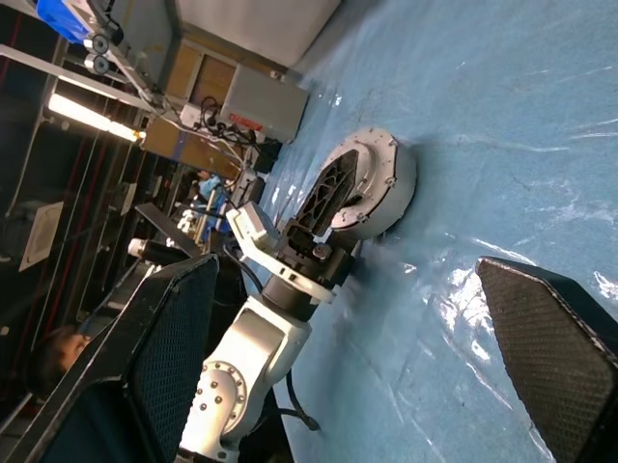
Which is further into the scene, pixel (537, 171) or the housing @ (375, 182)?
housing @ (375, 182)
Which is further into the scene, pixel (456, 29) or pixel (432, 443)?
pixel (456, 29)
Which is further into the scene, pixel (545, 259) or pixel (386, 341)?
pixel (386, 341)
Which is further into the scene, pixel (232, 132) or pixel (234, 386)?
pixel (232, 132)
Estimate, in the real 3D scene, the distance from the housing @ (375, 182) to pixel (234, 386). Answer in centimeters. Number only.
19.1
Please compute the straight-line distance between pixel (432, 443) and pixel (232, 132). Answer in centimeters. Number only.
110.6
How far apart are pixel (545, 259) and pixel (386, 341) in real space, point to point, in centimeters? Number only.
12.3
